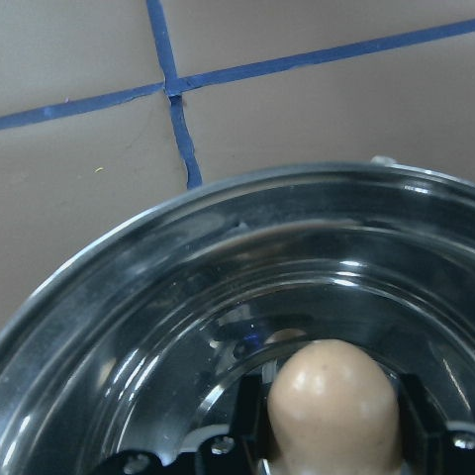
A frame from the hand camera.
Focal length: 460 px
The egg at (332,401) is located 0.029 meters from the end effector's fingertips.
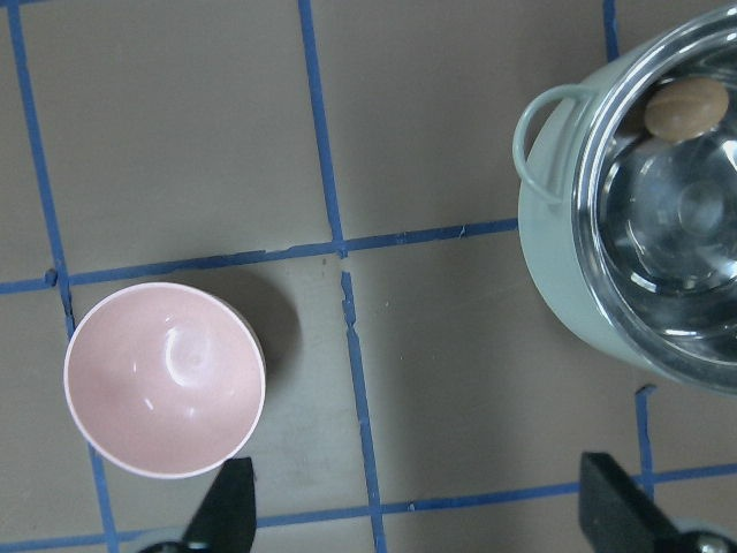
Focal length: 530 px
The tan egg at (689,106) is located 0.366 meters from the end effector's fingertips.
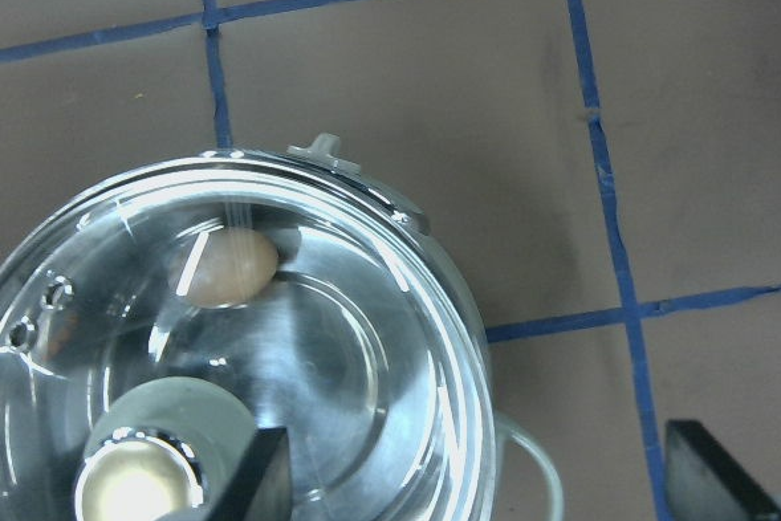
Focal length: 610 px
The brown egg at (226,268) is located 0.213 meters from the end effector's fingertips.
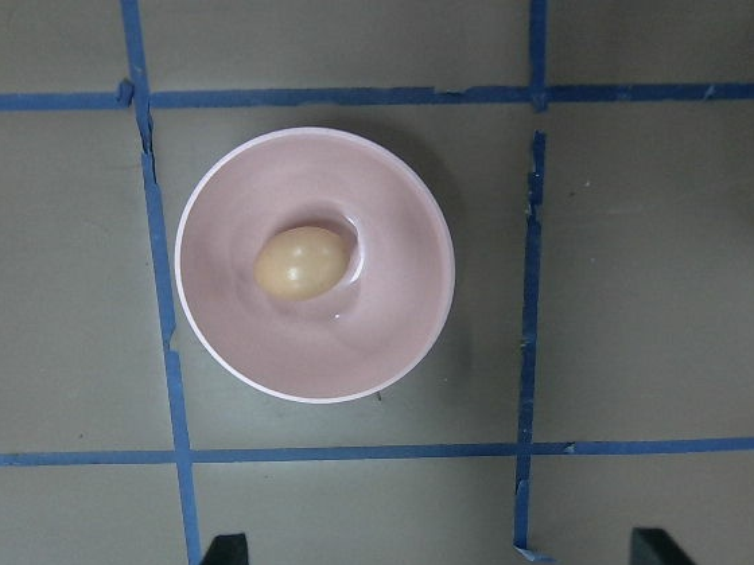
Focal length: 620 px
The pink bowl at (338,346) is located 0.222 meters from the end effector's fingertips.
